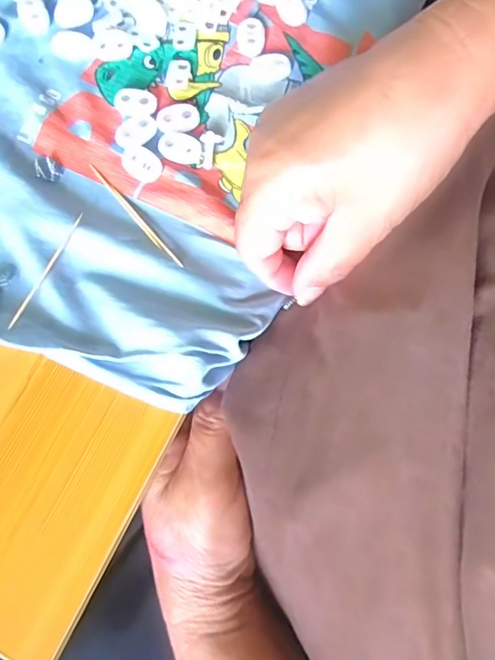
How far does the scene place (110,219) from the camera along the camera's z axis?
0.244m

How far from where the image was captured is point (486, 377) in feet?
0.531

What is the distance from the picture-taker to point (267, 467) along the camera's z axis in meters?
0.212

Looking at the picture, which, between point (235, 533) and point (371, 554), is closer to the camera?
point (371, 554)

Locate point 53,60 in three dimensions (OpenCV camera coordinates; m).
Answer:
(-0.109, -0.151, 0.270)

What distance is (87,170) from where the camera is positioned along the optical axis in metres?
0.253

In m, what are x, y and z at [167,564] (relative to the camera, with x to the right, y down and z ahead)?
(-0.035, 0.104, 0.230)

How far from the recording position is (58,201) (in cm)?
24.4

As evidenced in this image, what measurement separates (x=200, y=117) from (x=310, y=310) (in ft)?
0.392

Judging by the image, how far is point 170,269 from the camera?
0.235 metres

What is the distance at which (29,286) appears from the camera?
0.791ft

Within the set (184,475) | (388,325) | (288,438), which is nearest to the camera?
(388,325)

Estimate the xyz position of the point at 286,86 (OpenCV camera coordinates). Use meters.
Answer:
(0.021, -0.133, 0.261)

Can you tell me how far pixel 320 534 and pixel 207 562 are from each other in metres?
0.060

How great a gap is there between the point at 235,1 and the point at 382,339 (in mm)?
216

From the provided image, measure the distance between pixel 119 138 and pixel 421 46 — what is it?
15.6 cm

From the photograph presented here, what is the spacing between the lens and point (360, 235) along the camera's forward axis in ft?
0.631

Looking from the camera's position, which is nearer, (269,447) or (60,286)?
(269,447)

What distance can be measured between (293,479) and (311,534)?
0.022 meters

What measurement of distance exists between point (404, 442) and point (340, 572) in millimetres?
62

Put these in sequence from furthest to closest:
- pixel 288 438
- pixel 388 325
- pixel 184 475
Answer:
1. pixel 184 475
2. pixel 288 438
3. pixel 388 325

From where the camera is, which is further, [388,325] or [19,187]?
[19,187]

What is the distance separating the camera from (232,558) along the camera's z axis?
23.2cm
